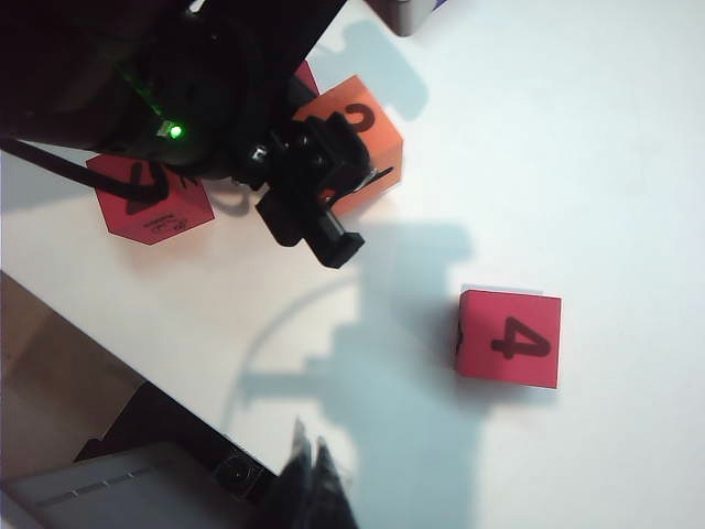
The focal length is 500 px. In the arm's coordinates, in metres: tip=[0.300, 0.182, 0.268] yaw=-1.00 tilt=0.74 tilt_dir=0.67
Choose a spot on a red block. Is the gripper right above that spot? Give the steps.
Red block: at (510, 331)
Spot straight below the gripper: (380, 386)
Offset right in the image ≈ 0.075 m
Offset up in the image ≈ 0.035 m
Image right, in the arm's axes = (cos(yaw), sin(yaw)) = (cos(-1.00), sin(-1.00)) = (0.540, -0.841)
Image up, in the arm's axes = (-sin(yaw), cos(yaw)) = (0.841, 0.540)
Move = offset right × image right + offset up × image up = 0.075 × (0.540, -0.841) + 0.035 × (0.841, 0.540) = (0.070, -0.044) m
Goal = tip + move = (0.300, 0.182) + (0.070, -0.044) = (0.370, 0.138) m
Length of the move = √(0.070² + (-0.044)²) = 0.083 m
Lined up (within 0.02 m)? 0.083 ≥ 0.02, so no
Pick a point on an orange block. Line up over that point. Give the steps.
Orange block: at (350, 98)
Spot straight below the gripper: (380, 386)
Offset right in the image ≈ -0.015 m
Offset up in the image ≈ 0.163 m
Image right, in the arm's axes = (cos(yaw), sin(yaw)) = (cos(-1.00), sin(-1.00)) = (0.540, -0.841)
Image up, in the arm's axes = (-sin(yaw), cos(yaw)) = (0.841, 0.540)
Move = offset right × image right + offset up × image up = -0.015 × (0.540, -0.841) + 0.163 × (0.841, 0.540) = (0.129, 0.101) m
Goal = tip + move = (0.300, 0.182) + (0.129, 0.101) = (0.429, 0.283) m
Length of the move = √(0.129² + 0.101²) = 0.164 m
Lined up before the move (within 0.02 m)? 0.164 ≥ 0.02, so no
